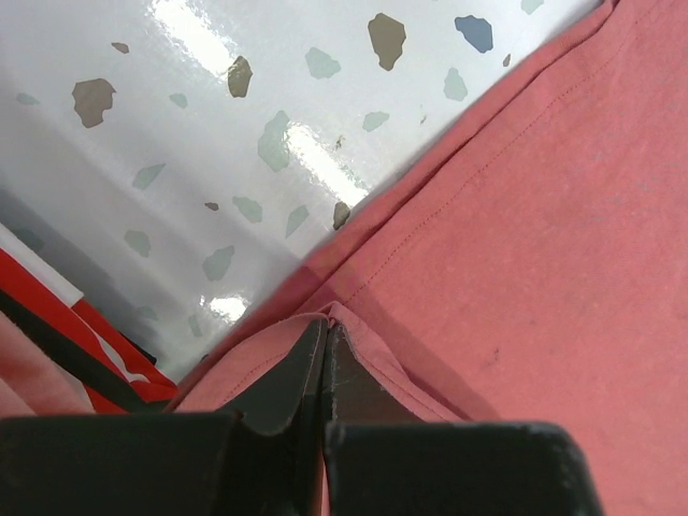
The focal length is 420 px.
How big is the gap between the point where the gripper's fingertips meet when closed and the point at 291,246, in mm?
45

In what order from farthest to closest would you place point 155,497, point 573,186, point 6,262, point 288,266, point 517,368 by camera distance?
point 517,368
point 573,186
point 288,266
point 6,262
point 155,497

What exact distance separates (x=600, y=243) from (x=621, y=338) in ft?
0.225

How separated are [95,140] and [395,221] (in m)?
0.119

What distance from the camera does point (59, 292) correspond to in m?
0.127

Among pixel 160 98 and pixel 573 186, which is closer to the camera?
pixel 160 98

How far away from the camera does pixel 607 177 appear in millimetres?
208

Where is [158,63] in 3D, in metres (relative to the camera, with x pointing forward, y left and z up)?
(0.144, 0.067, 0.068)

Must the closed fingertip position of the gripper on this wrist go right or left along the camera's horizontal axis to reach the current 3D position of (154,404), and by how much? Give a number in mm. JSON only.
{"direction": "left", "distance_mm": 56}

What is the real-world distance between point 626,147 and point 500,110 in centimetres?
7.5

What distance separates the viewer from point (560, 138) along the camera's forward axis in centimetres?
19.3

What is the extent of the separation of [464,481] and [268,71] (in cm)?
15.5

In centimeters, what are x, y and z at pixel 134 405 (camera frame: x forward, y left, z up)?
(12.9, 6.7, -4.5)

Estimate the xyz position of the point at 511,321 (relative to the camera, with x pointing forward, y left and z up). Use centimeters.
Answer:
(22.0, -8.4, -3.2)

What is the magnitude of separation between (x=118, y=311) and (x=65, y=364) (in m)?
0.050

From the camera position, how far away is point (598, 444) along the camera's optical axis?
27.4 centimetres

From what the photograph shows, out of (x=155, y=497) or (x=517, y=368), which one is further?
(x=517, y=368)

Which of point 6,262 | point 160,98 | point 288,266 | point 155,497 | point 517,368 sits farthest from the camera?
point 517,368

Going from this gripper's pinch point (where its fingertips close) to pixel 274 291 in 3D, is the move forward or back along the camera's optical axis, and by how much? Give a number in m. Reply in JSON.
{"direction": "forward", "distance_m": 0.033}

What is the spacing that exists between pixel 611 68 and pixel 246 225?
0.178 meters

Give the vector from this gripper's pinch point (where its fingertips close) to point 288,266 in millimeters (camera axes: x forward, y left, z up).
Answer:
(31, 18, 22)

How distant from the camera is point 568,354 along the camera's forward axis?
239 mm

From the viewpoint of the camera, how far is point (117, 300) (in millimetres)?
166

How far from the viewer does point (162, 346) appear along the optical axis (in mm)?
177

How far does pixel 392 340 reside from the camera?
20.4 centimetres

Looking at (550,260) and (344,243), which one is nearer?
(344,243)

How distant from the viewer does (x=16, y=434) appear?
33mm
